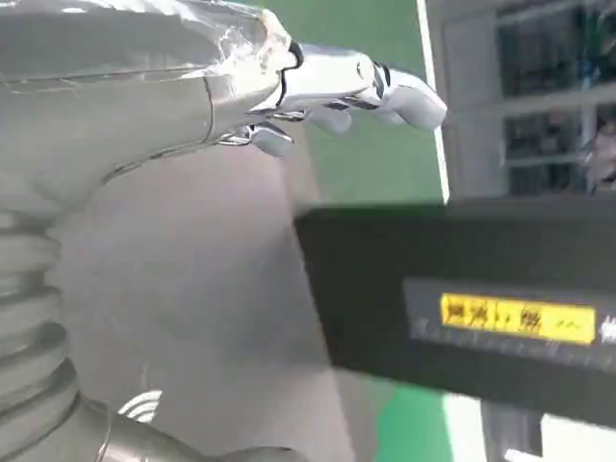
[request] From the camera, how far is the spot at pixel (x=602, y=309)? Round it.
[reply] About 21 centimeters.
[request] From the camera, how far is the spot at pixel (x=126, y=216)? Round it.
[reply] About 23 centimeters.
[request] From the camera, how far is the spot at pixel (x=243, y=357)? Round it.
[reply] About 30 centimeters.
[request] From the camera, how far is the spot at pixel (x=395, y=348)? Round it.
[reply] About 31 centimeters.
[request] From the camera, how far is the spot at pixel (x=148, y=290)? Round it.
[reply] About 24 centimeters.
